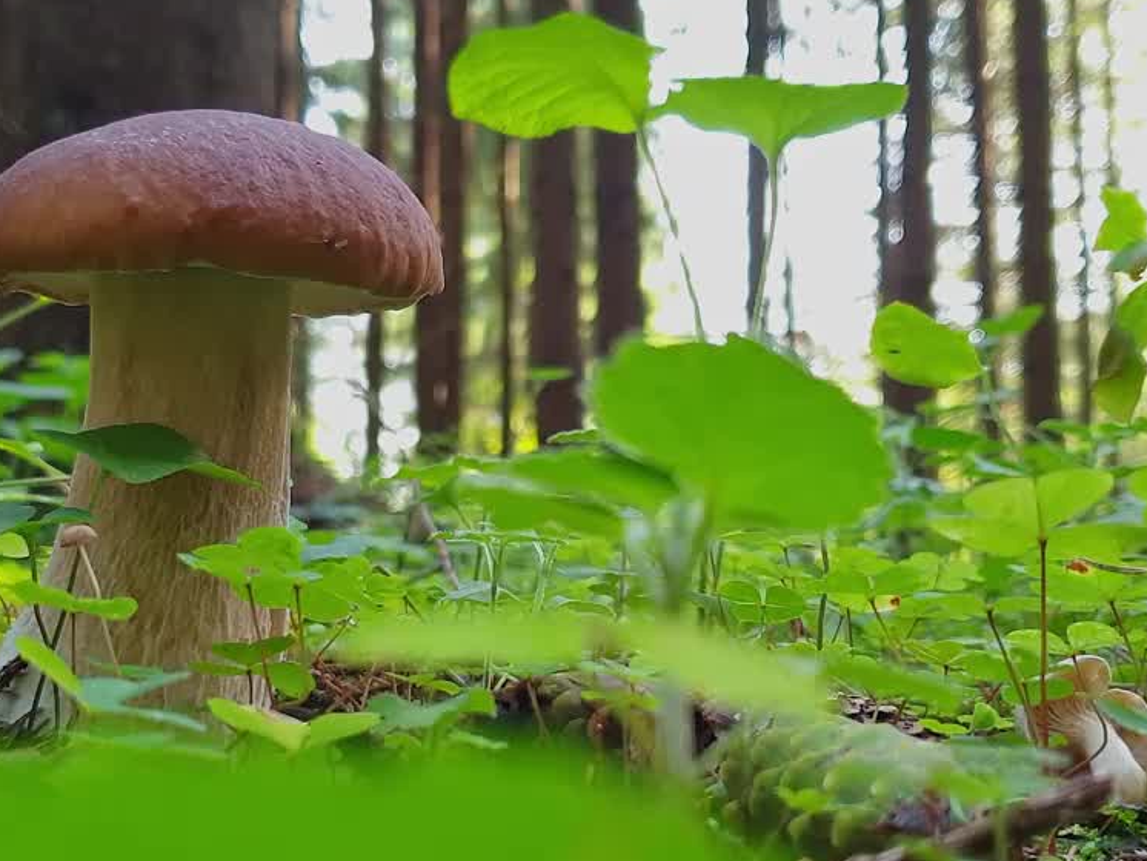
<question>How far away from the viewer does the small mushroom at [192, 335] sit?</question>
<answer>36.0 centimeters</answer>
<question>Can you measure the broad green leaf at [744, 432] to the brown mushroom cap at [203, 214]?</question>
<answer>18.0 centimeters</answer>
